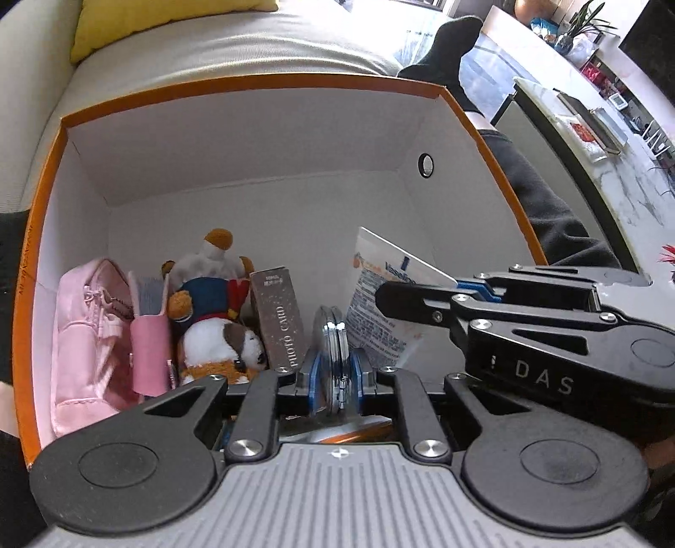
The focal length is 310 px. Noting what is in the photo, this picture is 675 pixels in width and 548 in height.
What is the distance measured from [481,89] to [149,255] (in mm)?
1757

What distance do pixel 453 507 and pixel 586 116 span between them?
91.8 centimetres

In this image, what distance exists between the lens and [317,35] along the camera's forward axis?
0.41 metres

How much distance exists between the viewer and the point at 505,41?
155.9 centimetres

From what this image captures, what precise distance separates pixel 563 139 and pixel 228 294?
684mm

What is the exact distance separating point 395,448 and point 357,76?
0.716 feet

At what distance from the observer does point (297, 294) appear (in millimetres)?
235

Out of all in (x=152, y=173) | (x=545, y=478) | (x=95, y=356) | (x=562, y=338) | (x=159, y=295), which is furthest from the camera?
(x=152, y=173)

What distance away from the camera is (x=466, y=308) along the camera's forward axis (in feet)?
0.36

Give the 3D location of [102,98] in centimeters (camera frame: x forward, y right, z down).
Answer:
(28.8, -33.8, -25.8)

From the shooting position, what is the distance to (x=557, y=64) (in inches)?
49.70

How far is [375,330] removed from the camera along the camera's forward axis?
6.25 inches

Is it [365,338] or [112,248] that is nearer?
[365,338]

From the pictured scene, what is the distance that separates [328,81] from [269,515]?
0.23 meters

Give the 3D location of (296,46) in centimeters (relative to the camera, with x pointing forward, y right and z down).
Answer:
(37.7, -6.8, -35.8)

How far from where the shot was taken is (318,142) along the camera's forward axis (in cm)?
23.9

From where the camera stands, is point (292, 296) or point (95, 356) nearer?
point (95, 356)

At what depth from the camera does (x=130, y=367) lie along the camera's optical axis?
137 mm

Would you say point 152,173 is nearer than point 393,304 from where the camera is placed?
No

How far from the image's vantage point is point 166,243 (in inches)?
8.90

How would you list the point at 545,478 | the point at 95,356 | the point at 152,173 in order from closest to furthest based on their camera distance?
the point at 545,478 < the point at 95,356 < the point at 152,173

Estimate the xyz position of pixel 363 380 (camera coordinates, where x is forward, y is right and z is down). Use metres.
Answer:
(0.104, 0.008, 0.034)

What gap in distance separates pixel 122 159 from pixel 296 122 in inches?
5.37
